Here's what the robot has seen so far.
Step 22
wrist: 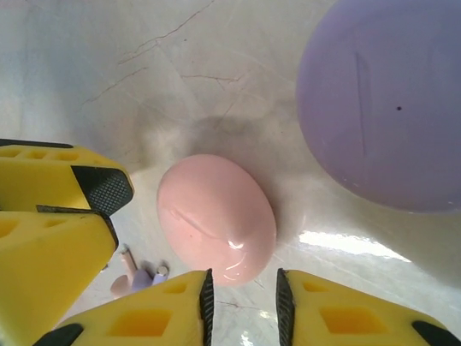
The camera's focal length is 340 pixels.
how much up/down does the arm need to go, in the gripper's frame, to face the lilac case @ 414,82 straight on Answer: 5.9 centimeters up.
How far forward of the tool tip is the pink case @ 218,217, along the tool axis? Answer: 1.8 centimeters.
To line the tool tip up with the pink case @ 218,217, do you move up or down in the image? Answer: Up.
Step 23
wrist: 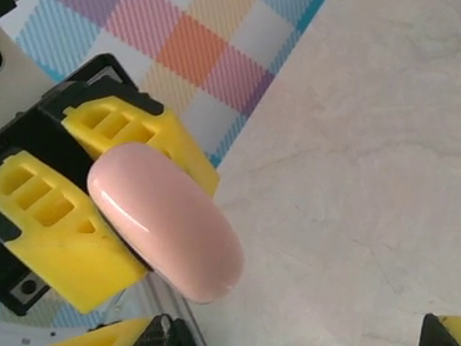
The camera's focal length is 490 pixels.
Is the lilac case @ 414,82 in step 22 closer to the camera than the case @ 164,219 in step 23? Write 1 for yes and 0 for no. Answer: 1
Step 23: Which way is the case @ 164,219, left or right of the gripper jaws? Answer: Left.
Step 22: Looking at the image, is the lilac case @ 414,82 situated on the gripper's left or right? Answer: Right.
